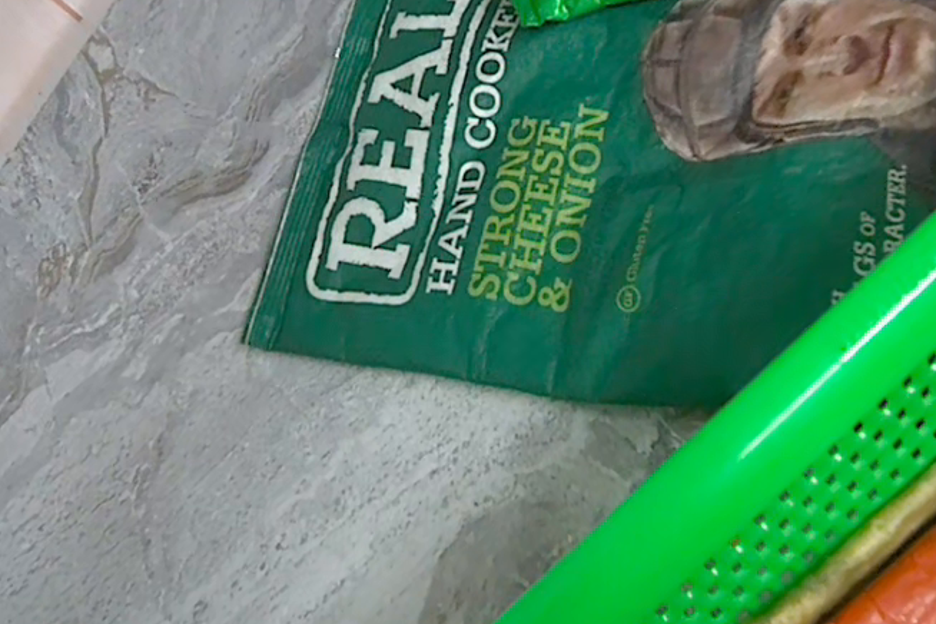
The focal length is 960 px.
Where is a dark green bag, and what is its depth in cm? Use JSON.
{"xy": [587, 205], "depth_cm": 33.7}
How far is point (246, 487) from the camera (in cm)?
34.7
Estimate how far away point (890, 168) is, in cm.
29.6
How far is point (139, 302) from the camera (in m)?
0.397
